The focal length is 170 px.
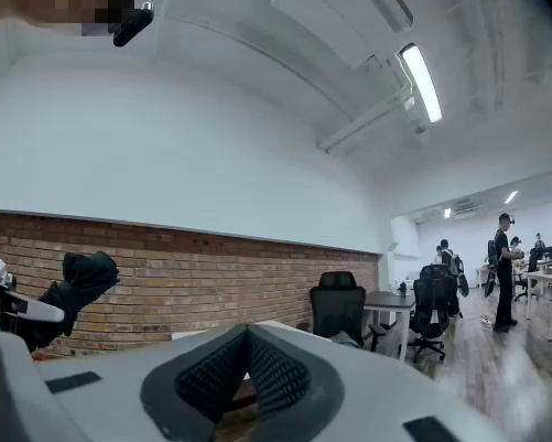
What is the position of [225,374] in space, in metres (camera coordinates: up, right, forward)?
(-0.086, -0.026, 0.068)

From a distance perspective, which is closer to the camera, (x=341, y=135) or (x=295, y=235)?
(x=295, y=235)

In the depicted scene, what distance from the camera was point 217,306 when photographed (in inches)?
39.96

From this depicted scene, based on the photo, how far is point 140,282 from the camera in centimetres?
75.9

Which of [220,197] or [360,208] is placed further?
[360,208]

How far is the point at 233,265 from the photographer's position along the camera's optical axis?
1.177m

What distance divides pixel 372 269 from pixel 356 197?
1280 mm

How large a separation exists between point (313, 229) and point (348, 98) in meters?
1.749

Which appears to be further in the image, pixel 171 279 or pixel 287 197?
pixel 287 197

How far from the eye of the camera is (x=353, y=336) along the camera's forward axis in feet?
3.927

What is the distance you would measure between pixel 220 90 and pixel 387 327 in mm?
4237

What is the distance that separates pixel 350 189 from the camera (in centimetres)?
245.5

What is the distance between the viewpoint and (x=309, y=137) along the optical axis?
2.103 metres

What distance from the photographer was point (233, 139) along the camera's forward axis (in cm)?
131.9

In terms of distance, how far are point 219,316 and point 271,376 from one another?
1.167 m

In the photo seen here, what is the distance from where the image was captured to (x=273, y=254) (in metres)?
1.437

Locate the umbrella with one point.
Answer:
(80,278)

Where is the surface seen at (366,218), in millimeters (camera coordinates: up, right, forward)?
(56, 1454, 2582)
